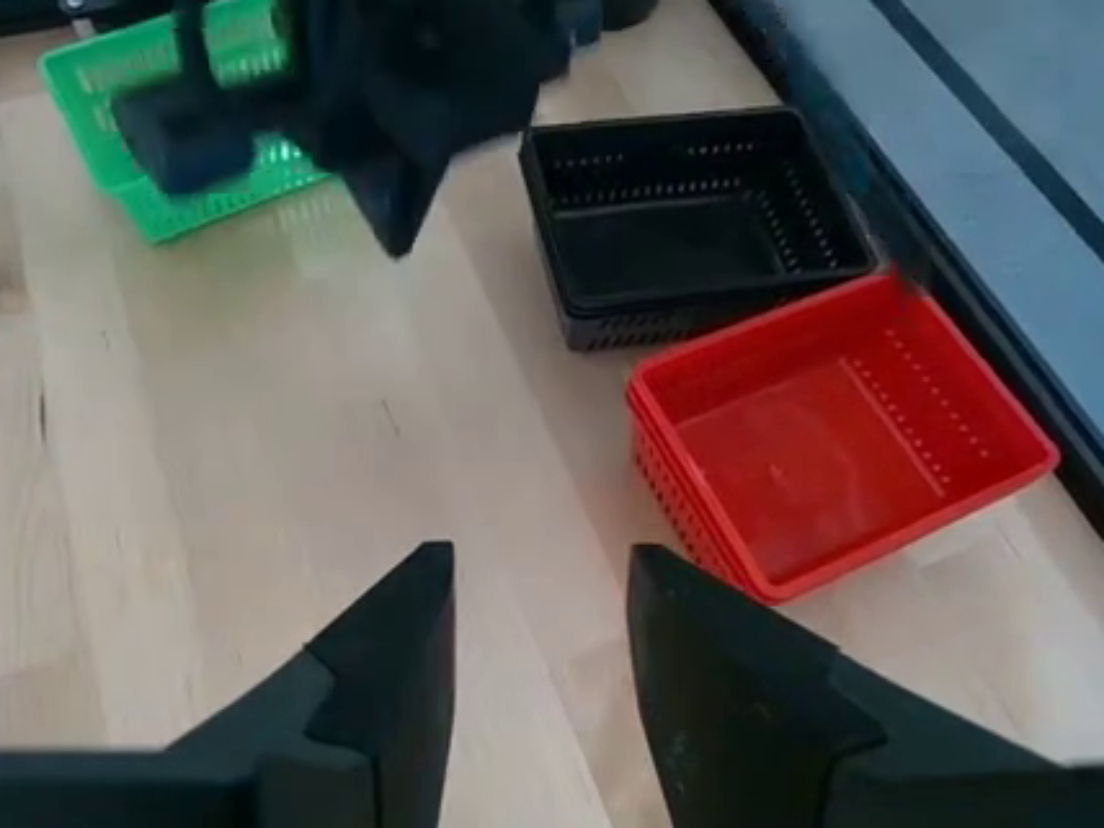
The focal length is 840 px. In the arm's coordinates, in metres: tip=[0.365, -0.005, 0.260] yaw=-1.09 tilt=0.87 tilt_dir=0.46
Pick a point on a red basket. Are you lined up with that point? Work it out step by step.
Red basket: pixel (831, 426)
Going straight down, the gripper lands at: (460, 811)
Error right in the picture ≈ 0.188 m
Error up in the picture ≈ 0.179 m
Picture right, in the arm's axes = (cos(yaw), sin(yaw)) = (cos(-1.09), sin(-1.09)) = (0.462, -0.887)
Picture up, in the arm's axes = (-sin(yaw), cos(yaw)) = (0.887, 0.462)
Move = error right * picture right + error up * picture up = 0.188 * (0.462, -0.887) + 0.179 * (0.887, 0.462) = (0.246, -0.084) m
New position = tip + move = (0.365, -0.005) + (0.246, -0.084) = (0.611, -0.089) m
Distance to move = sqrt(0.246^2 + (-0.084)^2) = 0.260 m
Lined up (within 0.02 m)? 0.260 >= 0.02, so no
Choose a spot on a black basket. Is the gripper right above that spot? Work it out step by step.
Black basket: pixel (700, 228)
Going straight down, the gripper lands at: (460, 811)
Error right in the picture ≈ 0.140 m
Error up in the picture ≈ 0.311 m
Picture right, in the arm's axes = (cos(yaw), sin(yaw)) = (cos(-1.09), sin(-1.09)) = (0.462, -0.887)
Picture up, in the arm's axes = (-sin(yaw), cos(yaw)) = (0.887, 0.462)
Move = error right * picture right + error up * picture up = 0.140 * (0.462, -0.887) + 0.311 * (0.887, 0.462) = (0.341, 0.020) m
New position = tip + move = (0.365, -0.005) + (0.341, 0.020) = (0.706, 0.015) m
Distance to move = sqrt(0.341^2 + 0.020^2) = 0.342 m
Lined up (within 0.02 m)? 0.342 >= 0.02, so no
